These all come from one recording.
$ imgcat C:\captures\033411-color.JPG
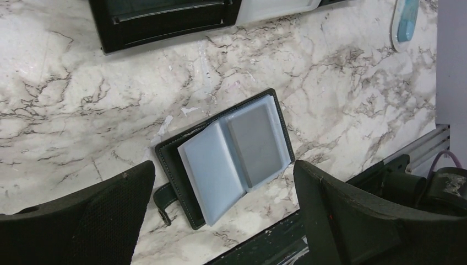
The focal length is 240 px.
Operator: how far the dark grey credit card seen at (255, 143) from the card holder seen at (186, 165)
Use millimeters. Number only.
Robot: 94
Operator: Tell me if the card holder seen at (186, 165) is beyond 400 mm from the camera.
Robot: no
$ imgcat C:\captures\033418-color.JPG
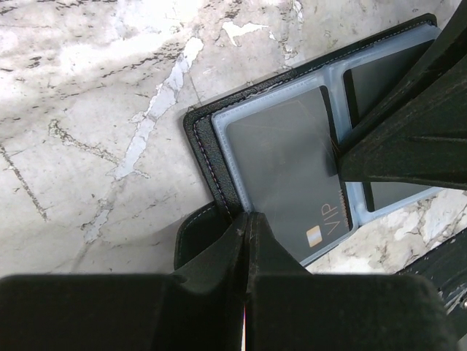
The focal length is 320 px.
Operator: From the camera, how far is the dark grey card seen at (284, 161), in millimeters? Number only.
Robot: 151
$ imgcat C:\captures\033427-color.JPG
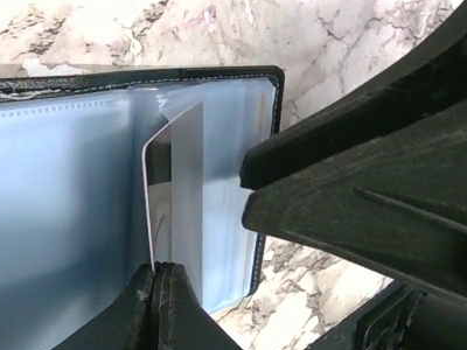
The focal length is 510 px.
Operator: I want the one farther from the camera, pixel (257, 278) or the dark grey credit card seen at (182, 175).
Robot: pixel (257, 278)
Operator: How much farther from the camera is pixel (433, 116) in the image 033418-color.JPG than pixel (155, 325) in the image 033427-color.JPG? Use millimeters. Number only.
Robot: 29
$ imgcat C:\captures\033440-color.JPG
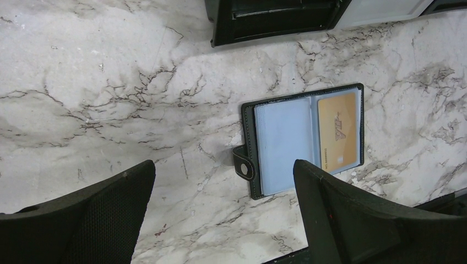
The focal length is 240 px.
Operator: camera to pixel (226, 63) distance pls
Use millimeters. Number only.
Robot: 220
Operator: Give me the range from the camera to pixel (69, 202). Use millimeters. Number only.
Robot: 81
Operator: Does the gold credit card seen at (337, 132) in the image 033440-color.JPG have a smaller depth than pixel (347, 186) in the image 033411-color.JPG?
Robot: no
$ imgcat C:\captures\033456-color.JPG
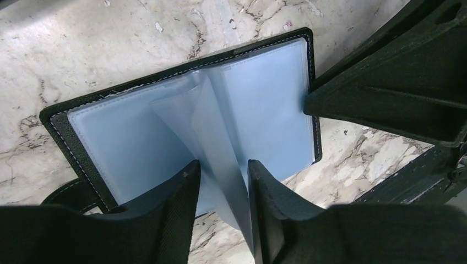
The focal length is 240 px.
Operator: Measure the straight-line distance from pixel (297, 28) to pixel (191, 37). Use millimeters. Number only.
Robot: 70
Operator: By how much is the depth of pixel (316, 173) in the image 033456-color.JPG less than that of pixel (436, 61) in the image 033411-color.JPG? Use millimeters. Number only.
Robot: 353
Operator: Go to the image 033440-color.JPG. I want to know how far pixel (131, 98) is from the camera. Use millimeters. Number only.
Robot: 194
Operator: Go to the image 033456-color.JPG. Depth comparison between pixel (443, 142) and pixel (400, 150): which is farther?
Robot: pixel (400, 150)
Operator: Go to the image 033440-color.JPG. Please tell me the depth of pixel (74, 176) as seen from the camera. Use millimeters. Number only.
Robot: 188
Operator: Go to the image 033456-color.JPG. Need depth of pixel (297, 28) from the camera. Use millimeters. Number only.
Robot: 151
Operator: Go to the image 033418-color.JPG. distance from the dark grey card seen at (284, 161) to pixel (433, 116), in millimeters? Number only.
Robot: 67
